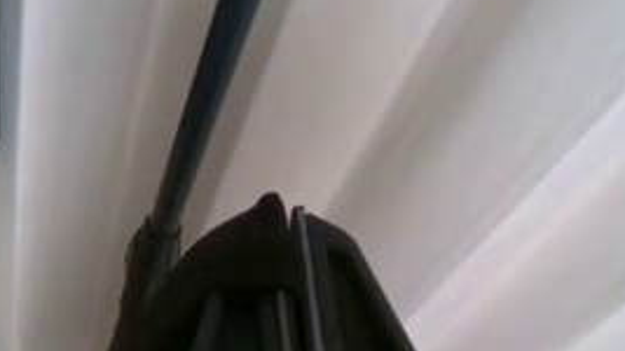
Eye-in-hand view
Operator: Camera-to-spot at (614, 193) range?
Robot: About 0.66 m
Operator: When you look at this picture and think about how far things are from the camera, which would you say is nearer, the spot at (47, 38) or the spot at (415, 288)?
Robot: The spot at (47, 38)
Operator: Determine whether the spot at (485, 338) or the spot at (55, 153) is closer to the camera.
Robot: The spot at (55, 153)
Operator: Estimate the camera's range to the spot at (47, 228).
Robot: About 0.80 m
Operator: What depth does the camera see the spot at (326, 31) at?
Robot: About 0.60 m
